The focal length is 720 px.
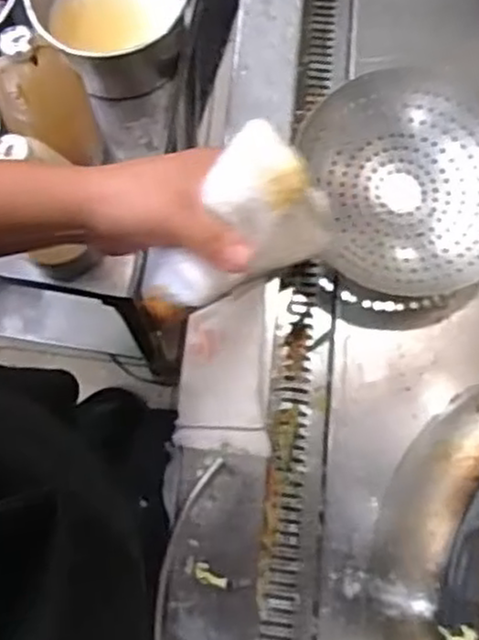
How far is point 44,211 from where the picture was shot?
42.9 centimetres

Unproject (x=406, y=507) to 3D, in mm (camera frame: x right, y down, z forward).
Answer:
(165, 183, 771)

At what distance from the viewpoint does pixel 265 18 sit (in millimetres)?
859

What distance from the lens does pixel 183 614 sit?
0.703m

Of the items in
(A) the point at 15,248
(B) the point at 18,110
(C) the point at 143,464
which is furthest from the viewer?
(C) the point at 143,464

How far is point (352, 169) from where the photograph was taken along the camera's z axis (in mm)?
845

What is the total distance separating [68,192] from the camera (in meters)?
0.424

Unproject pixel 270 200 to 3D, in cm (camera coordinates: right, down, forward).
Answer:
(1.8, -7.1, 42.3)

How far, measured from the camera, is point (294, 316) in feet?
2.786

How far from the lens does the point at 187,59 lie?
33.11 inches

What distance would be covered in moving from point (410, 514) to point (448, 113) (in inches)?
17.25

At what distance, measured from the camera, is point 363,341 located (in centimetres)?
85.1

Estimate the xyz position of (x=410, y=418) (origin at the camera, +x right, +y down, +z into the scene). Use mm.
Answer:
(185, 103, 825)

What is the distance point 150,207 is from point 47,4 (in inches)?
19.50

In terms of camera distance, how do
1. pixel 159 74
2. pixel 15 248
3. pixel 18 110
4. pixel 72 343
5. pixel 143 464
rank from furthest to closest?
pixel 143 464 → pixel 72 343 → pixel 159 74 → pixel 18 110 → pixel 15 248

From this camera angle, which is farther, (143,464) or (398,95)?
(143,464)

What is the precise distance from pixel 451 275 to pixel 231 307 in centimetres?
23.8

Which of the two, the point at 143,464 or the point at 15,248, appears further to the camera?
the point at 143,464

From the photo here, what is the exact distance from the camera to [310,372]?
2.754ft

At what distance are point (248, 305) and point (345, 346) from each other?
0.493ft

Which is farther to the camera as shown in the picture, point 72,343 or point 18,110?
point 72,343

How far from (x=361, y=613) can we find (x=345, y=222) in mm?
402

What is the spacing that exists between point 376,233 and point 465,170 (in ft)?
0.416
